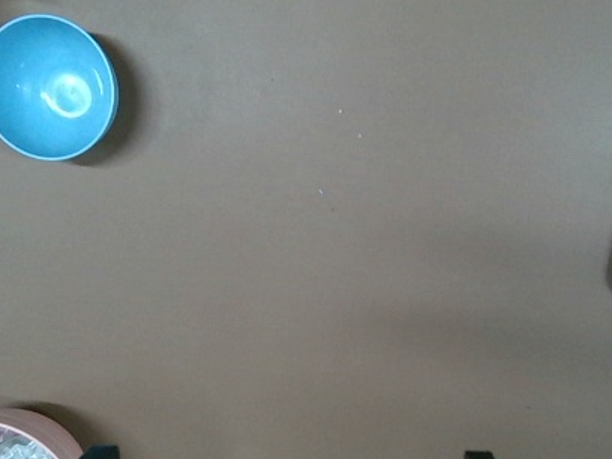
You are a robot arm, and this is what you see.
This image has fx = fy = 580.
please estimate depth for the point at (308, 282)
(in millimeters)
637 mm
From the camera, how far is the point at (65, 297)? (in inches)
25.9 in
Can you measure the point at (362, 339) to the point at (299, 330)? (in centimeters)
7.1 cm
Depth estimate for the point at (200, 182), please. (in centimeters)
62.9 cm
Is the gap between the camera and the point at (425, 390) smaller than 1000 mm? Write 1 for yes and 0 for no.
1
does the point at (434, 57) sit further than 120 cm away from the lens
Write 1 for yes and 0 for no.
0
